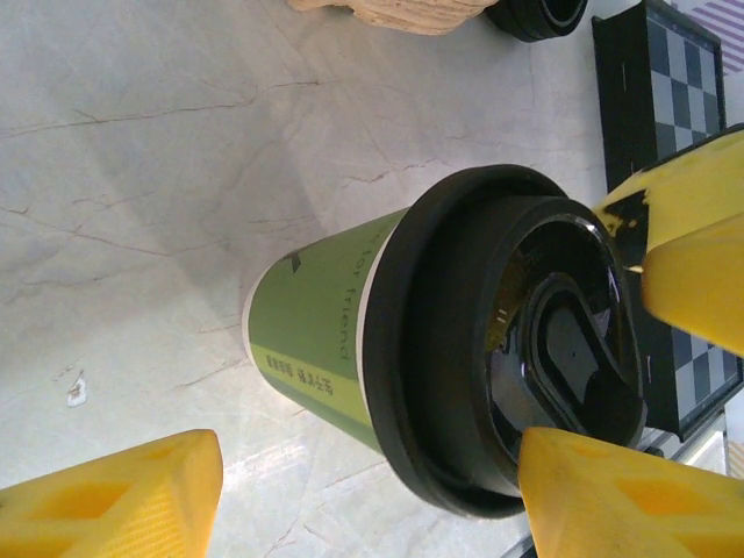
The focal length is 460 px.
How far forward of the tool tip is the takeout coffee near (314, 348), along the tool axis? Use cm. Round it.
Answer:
~3 centimeters
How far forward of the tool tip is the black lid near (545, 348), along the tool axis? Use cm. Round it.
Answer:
~2 centimeters
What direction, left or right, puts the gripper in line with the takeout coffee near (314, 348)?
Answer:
left
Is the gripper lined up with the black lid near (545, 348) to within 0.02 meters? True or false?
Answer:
false
